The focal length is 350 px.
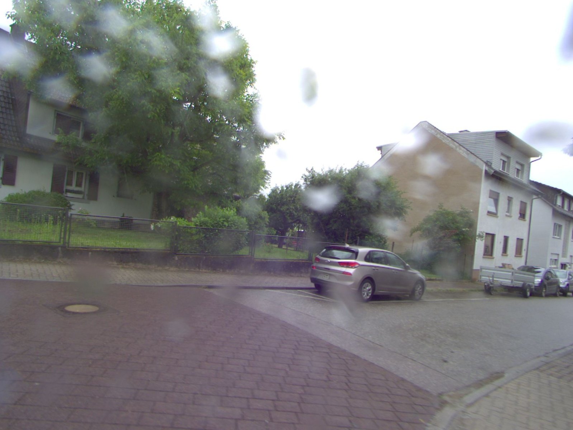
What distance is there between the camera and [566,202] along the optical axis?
35.4m

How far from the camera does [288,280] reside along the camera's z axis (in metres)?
11.1

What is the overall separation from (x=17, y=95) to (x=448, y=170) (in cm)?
2522

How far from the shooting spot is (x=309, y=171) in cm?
1980

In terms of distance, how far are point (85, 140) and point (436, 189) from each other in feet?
72.0

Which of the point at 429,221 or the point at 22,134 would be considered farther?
the point at 429,221

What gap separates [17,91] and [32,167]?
13.1ft

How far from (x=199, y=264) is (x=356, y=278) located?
15.0 ft

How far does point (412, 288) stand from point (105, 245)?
9.23 metres

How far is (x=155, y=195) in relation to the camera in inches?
859

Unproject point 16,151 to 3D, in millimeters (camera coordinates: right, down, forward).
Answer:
(-11668, -2635, 15415)

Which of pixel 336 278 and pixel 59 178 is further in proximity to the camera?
pixel 59 178

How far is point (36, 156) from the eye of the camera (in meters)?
16.1

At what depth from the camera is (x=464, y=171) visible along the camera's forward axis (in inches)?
918

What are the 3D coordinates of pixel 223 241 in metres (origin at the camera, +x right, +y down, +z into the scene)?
(-1.97, 0.79, 11.05)

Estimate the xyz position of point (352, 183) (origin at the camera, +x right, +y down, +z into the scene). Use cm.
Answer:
(336, -154, 1808)

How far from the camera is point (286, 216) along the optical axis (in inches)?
1234

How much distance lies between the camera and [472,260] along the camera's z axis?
73.3ft

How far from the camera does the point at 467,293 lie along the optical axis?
15.8 metres

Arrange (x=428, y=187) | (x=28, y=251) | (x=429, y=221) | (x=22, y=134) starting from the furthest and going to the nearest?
(x=428, y=187) → (x=429, y=221) → (x=22, y=134) → (x=28, y=251)

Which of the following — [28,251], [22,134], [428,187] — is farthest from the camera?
[428,187]

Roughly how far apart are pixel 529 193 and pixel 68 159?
3169 centimetres
